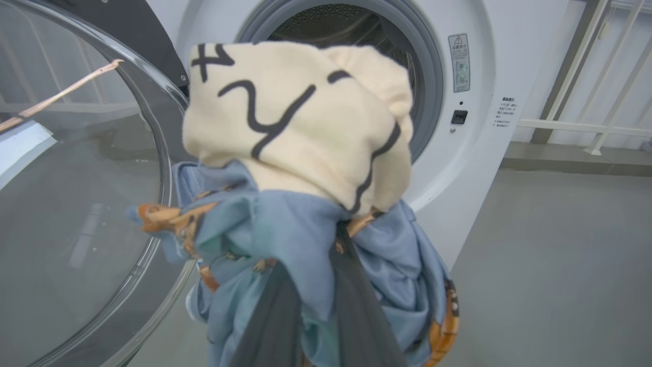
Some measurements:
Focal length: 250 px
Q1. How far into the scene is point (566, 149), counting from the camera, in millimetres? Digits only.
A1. 1267

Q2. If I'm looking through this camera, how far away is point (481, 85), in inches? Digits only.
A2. 14.1

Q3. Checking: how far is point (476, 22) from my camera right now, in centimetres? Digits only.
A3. 31.2

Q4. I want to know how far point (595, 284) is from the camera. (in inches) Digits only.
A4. 25.4

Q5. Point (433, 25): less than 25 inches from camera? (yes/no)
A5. Yes

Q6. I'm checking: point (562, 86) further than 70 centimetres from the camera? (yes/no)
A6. Yes

